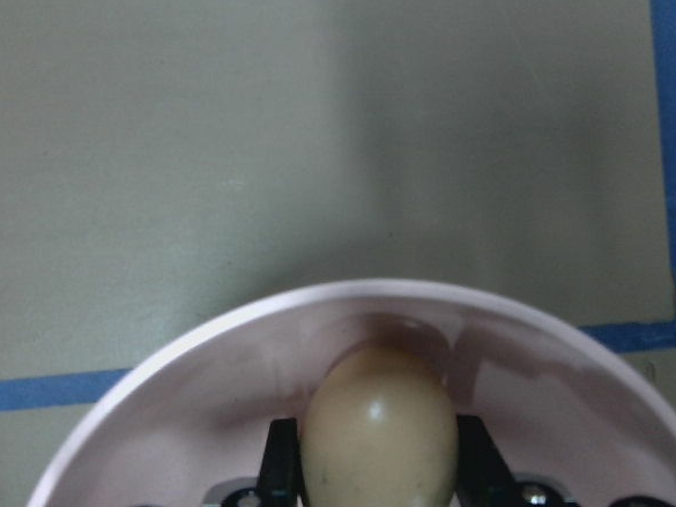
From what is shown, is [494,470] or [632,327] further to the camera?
[632,327]

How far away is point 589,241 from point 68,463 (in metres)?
0.17

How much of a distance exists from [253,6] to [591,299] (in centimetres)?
14.5

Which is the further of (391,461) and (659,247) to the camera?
(659,247)

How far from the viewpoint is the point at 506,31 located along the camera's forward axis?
17.4cm

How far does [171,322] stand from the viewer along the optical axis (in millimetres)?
171

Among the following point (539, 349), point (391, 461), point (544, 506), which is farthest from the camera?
point (539, 349)

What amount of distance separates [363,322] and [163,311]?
2.52 inches

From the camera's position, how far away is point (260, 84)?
171mm

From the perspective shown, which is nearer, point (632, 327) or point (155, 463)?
point (155, 463)

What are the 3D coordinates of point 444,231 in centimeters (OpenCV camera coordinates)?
(3.4, -0.7, 17.4)

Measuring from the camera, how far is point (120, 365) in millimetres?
170

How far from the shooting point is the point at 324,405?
0.471 feet

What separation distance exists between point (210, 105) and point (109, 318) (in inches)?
2.95

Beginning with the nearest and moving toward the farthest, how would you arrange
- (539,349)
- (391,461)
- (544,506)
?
(544,506) < (391,461) < (539,349)

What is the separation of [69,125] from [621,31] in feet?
0.59

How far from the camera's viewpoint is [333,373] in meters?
0.15

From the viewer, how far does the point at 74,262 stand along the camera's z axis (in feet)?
0.55

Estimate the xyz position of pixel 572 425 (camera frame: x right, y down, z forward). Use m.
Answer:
(0.073, 0.053, 0.165)

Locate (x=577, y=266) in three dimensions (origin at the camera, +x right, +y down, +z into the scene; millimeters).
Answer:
(78, 4, 176)

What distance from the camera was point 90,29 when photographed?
0.17 m

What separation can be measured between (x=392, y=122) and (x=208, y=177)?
0.202 feet

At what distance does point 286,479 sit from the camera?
0.12m
